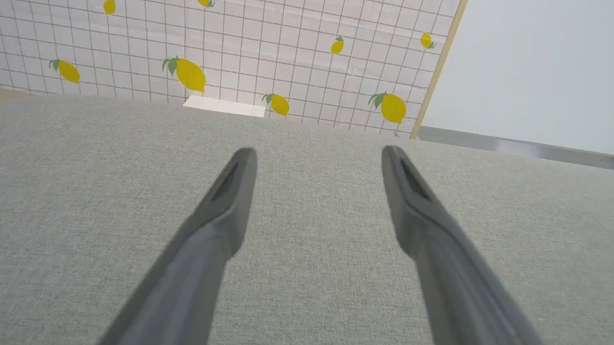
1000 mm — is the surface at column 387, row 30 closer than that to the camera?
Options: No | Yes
Yes
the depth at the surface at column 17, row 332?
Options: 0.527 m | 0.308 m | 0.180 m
0.180 m
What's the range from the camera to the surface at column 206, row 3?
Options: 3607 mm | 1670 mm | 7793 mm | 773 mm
773 mm
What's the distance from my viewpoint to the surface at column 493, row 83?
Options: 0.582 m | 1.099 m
1.099 m
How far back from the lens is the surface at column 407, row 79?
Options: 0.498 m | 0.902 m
0.902 m
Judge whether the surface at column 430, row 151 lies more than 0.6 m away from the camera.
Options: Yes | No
No
